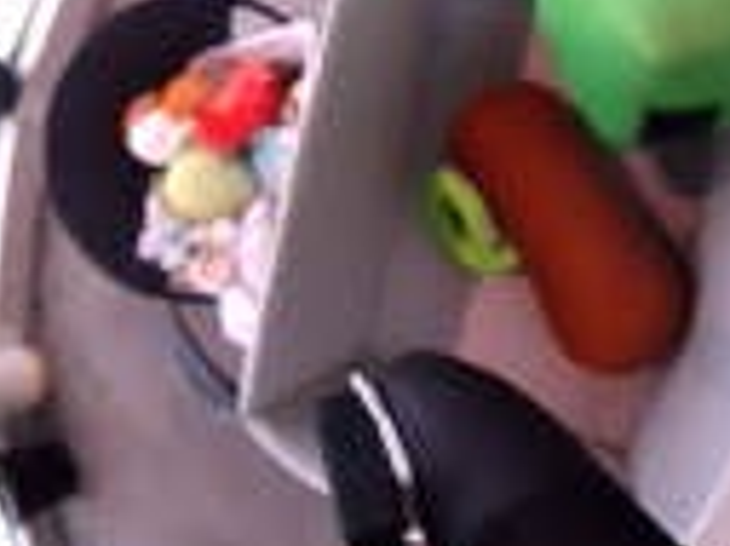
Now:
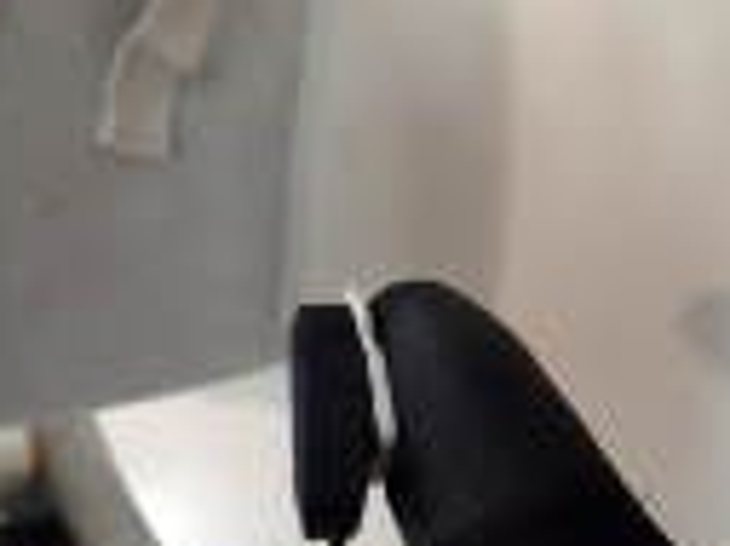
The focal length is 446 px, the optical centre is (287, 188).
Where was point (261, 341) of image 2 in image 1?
hidden
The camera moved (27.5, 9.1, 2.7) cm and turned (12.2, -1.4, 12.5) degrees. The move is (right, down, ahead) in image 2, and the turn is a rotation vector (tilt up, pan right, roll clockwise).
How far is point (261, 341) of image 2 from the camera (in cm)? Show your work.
In image 1: hidden, so can't triangulate
Estimated depth ≈ 20.0 cm
